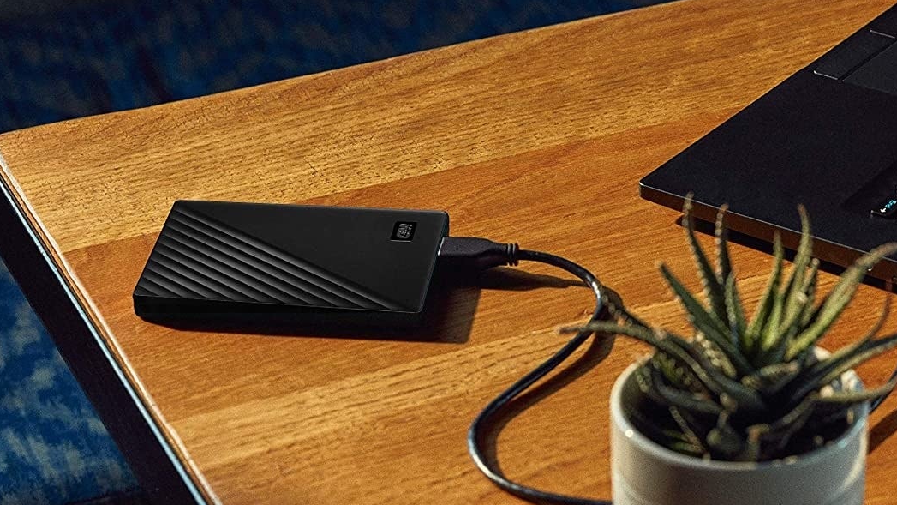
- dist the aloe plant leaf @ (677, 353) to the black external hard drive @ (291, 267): 0.24 m.
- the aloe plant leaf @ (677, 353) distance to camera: 0.73 m.
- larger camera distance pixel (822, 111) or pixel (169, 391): Pixel (822, 111).
